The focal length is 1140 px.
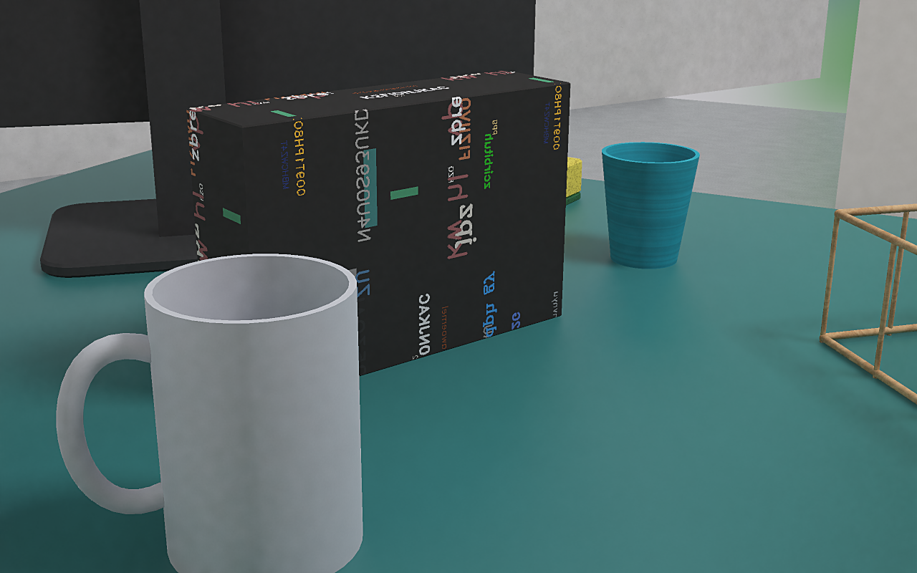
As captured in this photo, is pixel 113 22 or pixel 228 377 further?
pixel 113 22

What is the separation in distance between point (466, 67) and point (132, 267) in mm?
301

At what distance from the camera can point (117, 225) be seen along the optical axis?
2.892ft

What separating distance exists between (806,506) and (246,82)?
1.754 feet

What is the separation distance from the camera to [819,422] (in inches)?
23.12

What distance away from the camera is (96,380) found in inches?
24.82

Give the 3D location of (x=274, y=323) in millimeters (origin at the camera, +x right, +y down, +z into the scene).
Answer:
(-66, 13, 407)

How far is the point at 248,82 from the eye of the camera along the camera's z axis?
85.9 centimetres

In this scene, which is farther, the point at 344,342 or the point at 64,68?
the point at 64,68

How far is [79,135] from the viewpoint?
12.453ft

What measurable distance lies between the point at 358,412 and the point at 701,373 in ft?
0.847

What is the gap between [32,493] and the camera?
514mm

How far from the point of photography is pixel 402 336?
0.650 m

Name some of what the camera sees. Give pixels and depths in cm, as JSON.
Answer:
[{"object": "box", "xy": [400, 200], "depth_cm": 62.2}, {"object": "monitor", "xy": [213, 66], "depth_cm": 82.3}]

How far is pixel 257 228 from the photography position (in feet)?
1.871

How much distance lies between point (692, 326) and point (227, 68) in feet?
1.298

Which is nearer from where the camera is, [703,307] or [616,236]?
[703,307]

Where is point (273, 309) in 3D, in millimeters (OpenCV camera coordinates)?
(-79, 10, 486)
